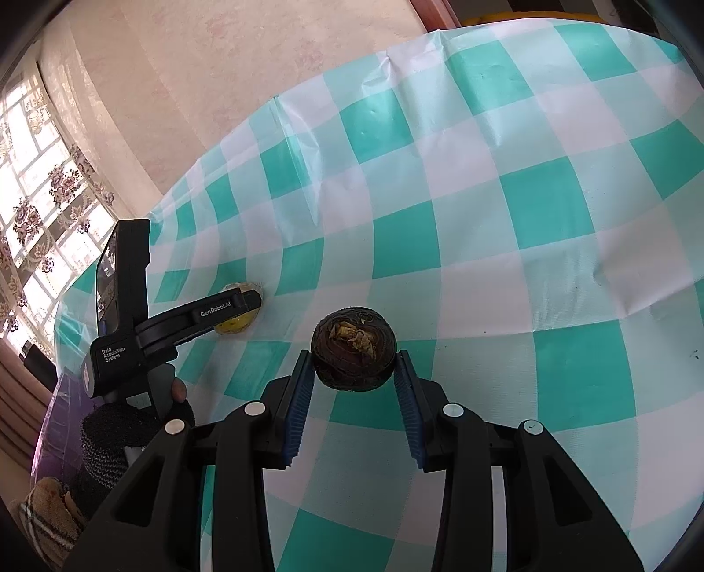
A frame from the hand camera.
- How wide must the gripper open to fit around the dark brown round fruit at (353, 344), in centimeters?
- 3.8 centimeters
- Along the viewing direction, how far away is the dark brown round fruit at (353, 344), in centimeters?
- 11.3 centimeters
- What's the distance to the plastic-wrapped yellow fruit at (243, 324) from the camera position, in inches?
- 10.2 inches
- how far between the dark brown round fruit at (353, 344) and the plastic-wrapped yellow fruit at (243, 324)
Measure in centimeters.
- 18.4 centimeters
